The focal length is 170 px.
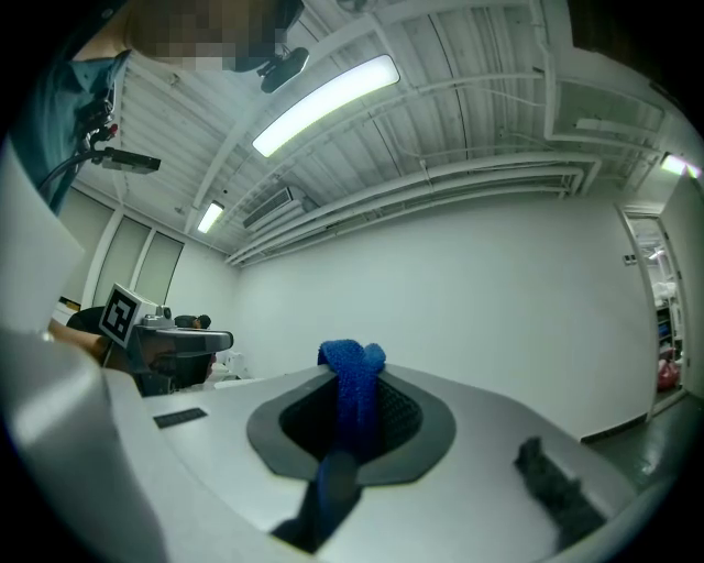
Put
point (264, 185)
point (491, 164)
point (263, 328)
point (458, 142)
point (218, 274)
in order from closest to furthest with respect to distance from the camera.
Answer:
point (491, 164) → point (458, 142) → point (264, 185) → point (263, 328) → point (218, 274)

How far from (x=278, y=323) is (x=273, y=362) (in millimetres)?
557

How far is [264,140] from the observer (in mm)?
974

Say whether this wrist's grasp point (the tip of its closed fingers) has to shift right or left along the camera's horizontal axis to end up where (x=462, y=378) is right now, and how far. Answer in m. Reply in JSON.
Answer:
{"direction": "right", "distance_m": 0.783}

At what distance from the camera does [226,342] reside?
19.6 cm

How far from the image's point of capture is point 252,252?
290.8 cm

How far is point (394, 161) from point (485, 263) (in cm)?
128.2

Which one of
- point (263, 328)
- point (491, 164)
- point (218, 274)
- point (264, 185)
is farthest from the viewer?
point (218, 274)

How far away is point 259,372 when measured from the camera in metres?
2.183

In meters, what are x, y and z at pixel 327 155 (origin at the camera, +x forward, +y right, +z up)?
(1.441, -0.282, 1.292)

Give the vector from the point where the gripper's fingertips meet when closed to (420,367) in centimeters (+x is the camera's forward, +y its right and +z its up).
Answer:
(105.8, 52.1, -61.7)

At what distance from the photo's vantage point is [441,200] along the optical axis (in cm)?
134.0

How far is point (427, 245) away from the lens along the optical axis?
58.12 inches

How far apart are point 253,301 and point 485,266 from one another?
139.60 inches

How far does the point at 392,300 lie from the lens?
1.493m

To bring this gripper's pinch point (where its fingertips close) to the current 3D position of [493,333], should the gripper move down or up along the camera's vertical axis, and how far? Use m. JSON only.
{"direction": "down", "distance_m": 0.319}

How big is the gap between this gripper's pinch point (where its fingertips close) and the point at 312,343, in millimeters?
1886

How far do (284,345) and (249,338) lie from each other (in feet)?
3.695

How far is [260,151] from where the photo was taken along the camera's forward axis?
3.490ft

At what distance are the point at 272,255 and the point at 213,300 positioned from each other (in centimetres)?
193.7

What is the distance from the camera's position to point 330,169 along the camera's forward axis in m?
1.605

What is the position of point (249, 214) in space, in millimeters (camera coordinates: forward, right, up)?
(2193, -1621, 1032)

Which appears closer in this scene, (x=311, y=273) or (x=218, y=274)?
(x=311, y=273)

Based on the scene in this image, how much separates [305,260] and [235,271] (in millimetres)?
2671

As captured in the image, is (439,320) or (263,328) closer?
(439,320)

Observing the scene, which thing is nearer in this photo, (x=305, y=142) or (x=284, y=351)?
(x=305, y=142)

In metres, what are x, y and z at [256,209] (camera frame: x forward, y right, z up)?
(2.050, -1.393, 1.035)
